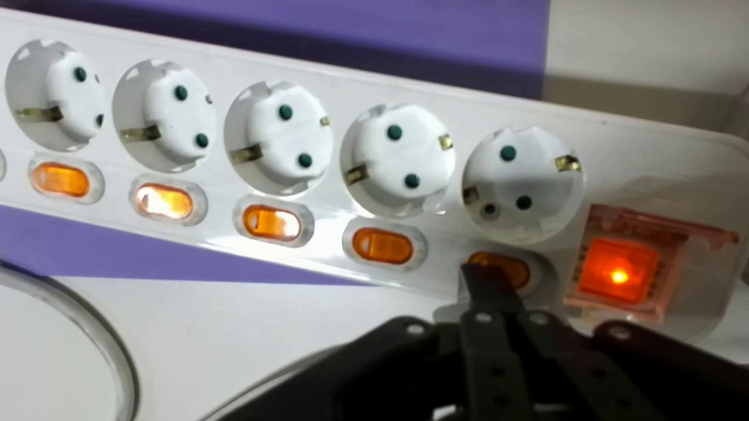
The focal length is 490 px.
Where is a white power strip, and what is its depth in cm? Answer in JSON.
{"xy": [335, 144], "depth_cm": 16.7}
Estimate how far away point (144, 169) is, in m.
0.18
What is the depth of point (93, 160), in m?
0.18
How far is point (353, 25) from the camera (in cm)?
19.3
